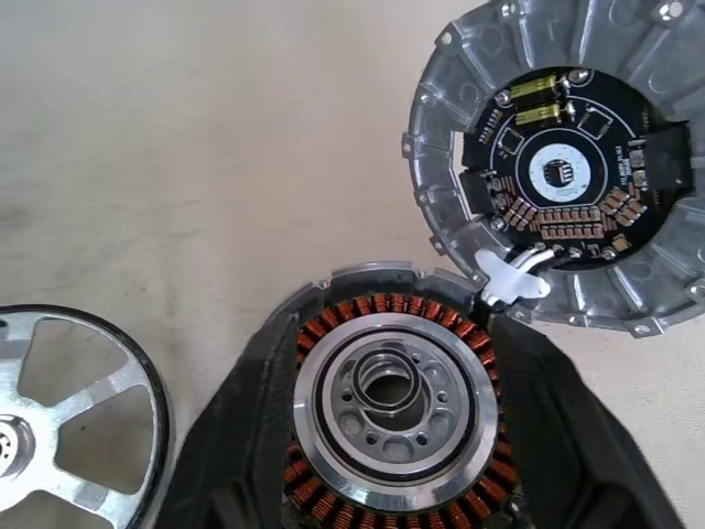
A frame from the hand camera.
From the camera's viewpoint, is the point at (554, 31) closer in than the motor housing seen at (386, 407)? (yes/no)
yes

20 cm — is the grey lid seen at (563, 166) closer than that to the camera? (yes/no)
yes

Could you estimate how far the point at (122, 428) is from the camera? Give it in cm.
14.3 cm

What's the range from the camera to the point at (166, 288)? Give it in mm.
177 mm

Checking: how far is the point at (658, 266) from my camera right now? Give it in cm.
10.1 cm

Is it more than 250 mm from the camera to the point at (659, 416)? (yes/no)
no

